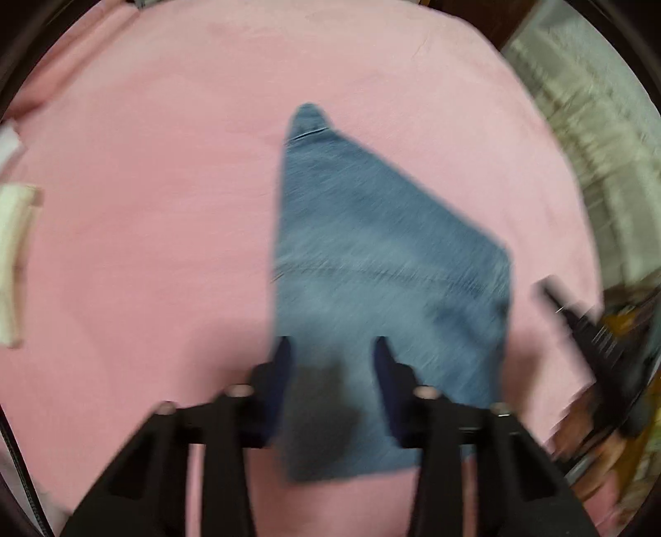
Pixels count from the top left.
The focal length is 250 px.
Query: Estimate the distance from the camera to the pink bedspread at x=157, y=215. I need it in mm.
Result: 248
Query: distance from camera to the point at x=319, y=311? I need it in mm.
Result: 253
Query: Is it the case that the point at x=447, y=313 lies farther from the camera than the point at x=175, y=315?
Result: Yes
Query: Find the distance between the point at x=344, y=485 and the camera. I need it in mm.
Result: 224
Query: Give me the range from the camera to the point at x=219, y=257. I need it in mm.
Result: 250
Query: Distance from camera to the point at x=469, y=115 minus distance to the point at x=213, y=243: what is it? I need it in mm.
Result: 125
